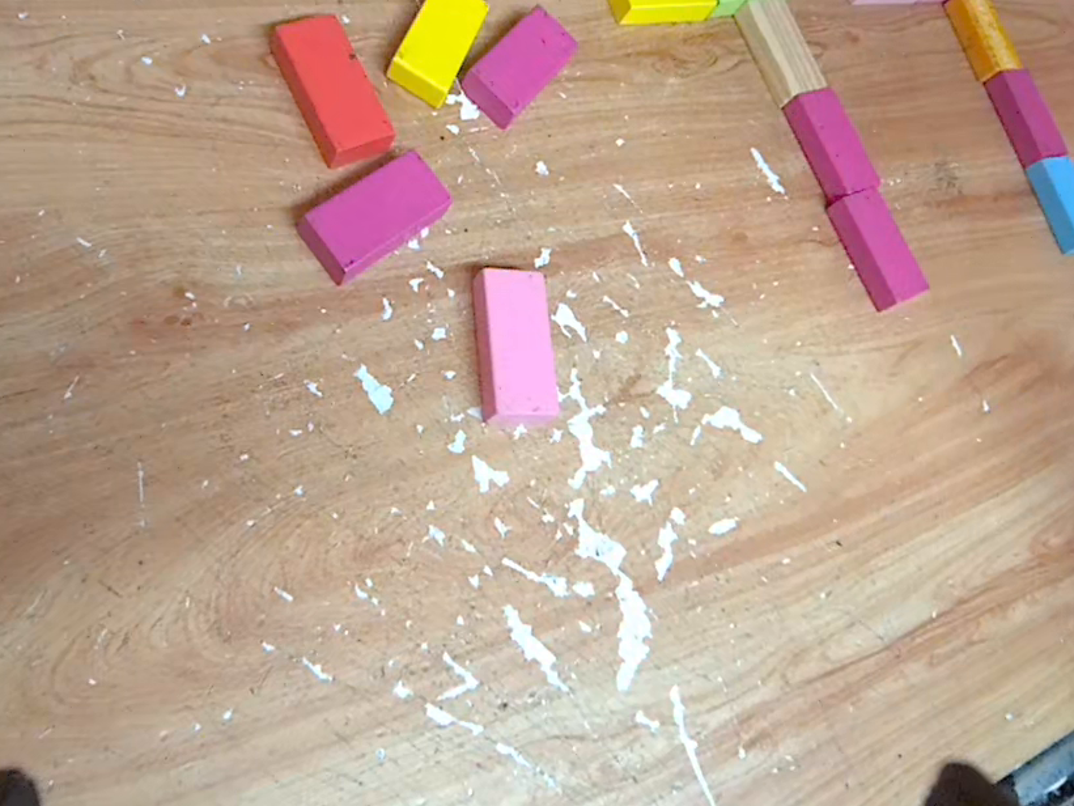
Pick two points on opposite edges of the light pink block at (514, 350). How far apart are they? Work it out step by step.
Actual size: about 6.4 cm
Opposite edges: (506, 267), (523, 427)
Size in pixels = sqrt((523 - 506)^2 + (427 - 267)^2) = 161 px
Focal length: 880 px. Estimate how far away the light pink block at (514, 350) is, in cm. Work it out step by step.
Depth = focal length * actual size / size in pixels = 880 * 6.4 / 161 = 35.0 cm
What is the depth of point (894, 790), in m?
0.37
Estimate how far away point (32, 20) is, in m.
0.35
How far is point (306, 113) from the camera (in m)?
0.37
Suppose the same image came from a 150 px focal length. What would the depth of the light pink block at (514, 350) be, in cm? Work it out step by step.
Depth = focal length * actual size / size in pixels = 150 * 6.4 / 161 = 6.0 cm
